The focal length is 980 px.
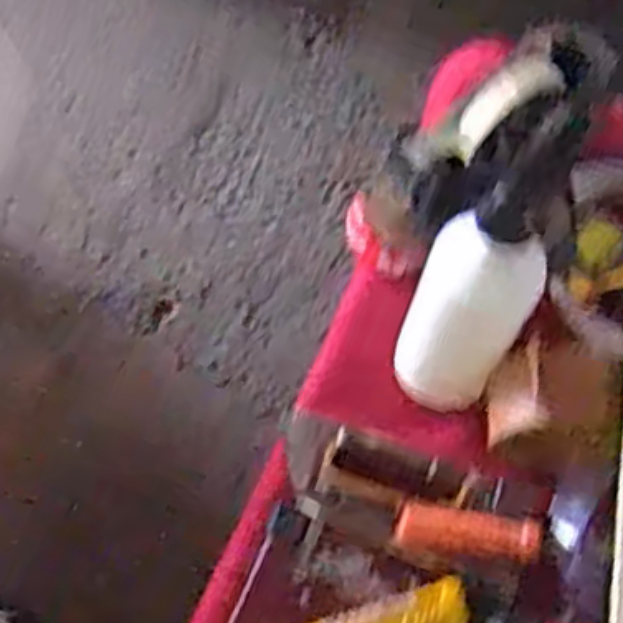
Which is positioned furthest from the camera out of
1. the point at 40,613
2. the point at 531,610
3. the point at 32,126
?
the point at 32,126

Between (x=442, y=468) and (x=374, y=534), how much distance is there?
6.3cm

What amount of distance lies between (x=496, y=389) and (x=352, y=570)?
5.88 inches

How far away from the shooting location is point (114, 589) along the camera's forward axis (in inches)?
26.81

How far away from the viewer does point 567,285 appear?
71.8 centimetres

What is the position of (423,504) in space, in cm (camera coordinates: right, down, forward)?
(7.3, 12.5, 63.6)

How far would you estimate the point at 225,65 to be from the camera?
168.1 cm

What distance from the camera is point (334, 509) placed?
2.081 feet

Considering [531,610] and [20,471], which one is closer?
[531,610]

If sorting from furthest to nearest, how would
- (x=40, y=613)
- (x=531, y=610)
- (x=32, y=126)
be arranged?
(x=32, y=126) → (x=40, y=613) → (x=531, y=610)

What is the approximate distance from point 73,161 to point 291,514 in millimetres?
1194

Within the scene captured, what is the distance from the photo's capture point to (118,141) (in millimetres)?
1715

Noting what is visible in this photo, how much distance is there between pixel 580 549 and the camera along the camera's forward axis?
615 millimetres

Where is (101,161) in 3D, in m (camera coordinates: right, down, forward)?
(-0.360, -0.258, 1.679)

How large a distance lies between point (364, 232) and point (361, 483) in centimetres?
19.2

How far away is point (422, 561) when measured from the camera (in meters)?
0.618

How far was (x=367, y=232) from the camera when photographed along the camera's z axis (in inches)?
28.80

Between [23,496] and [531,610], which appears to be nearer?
[531,610]

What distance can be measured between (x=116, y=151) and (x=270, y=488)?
116.4 cm

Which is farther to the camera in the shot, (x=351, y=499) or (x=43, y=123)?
(x=43, y=123)

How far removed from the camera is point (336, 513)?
24.94 inches

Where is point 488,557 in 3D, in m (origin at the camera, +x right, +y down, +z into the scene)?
(0.111, 0.155, 0.617)

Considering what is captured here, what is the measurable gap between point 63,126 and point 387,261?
113.7 centimetres
